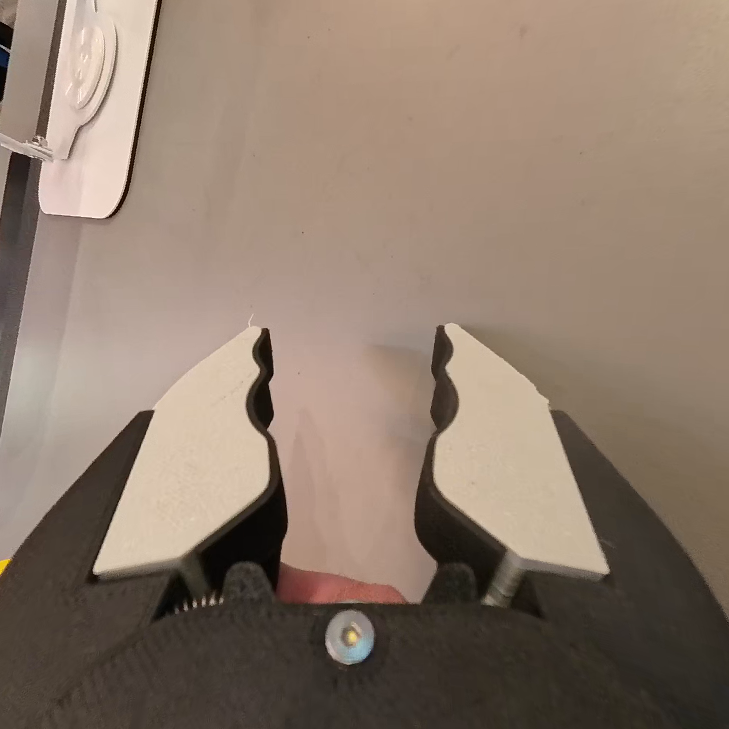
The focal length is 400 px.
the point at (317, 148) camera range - 18.4 centimetres.
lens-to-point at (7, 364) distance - 39.7 centimetres.
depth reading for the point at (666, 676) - 5.0 centimetres.
